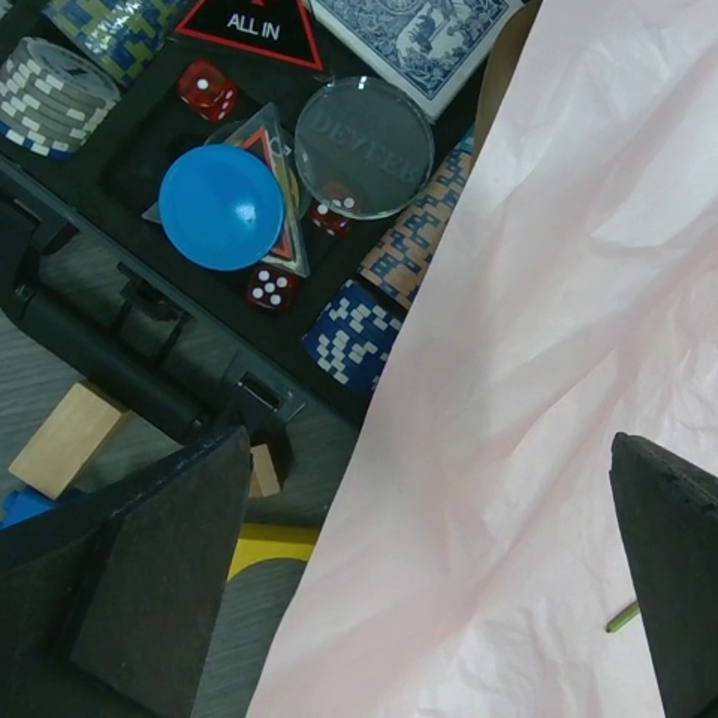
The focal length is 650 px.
Q: To touch the yellow block located at column 265, row 542 and then the wooden block located at column 84, row 419, should the gripper travel to the left or right?
(A) left
(B) right
A: (A) left
Q: To drag a cursor across this photo from the wooden block located at column 84, row 419 to the yellow block located at column 265, row 542, which way would you move the mouse, right or left?
(A) right
(B) left
A: (A) right
Q: Which vertical edge of the picture, right or left, is nearest to the black case located at column 54, row 201?
(A) left
(B) right
A: (A) left
